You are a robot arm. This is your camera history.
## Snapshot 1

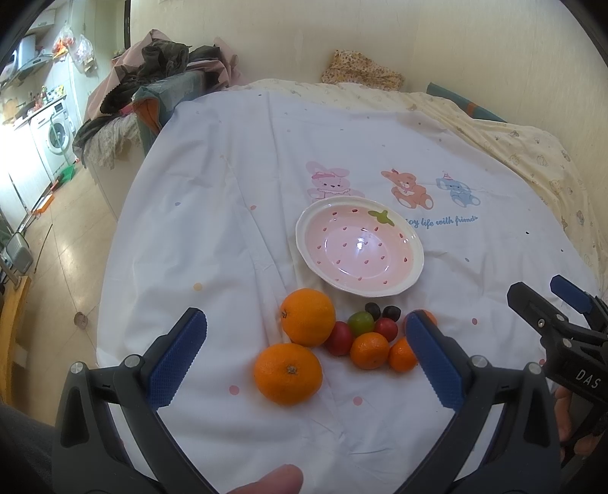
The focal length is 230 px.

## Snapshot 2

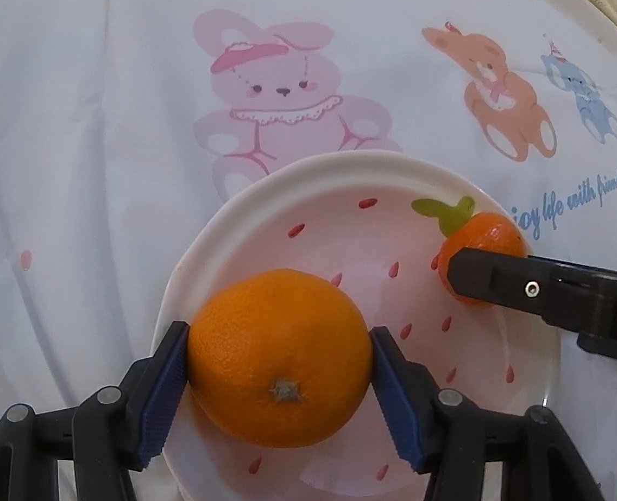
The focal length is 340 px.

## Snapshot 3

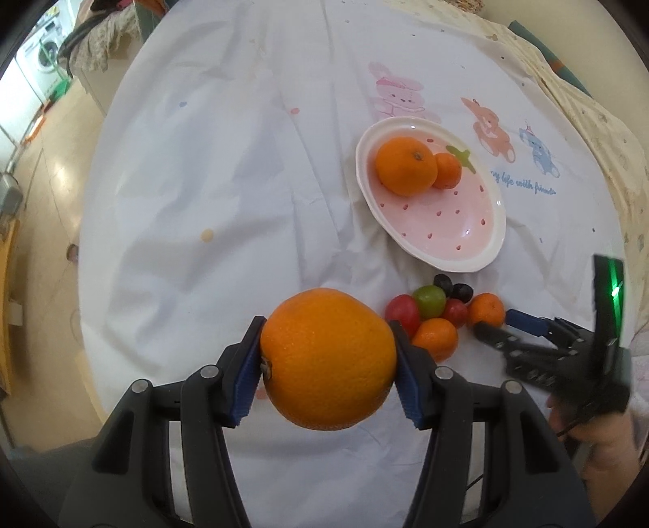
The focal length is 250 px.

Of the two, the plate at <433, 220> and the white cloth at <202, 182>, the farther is the plate.
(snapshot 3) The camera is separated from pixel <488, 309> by 206 mm.
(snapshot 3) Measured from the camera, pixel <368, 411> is 85 mm away.
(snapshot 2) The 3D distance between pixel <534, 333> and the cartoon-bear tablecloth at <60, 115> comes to 289 mm.
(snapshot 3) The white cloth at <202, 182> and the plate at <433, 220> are 233 mm apart.
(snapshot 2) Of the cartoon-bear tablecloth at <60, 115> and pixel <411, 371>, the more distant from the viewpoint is the cartoon-bear tablecloth at <60, 115>.
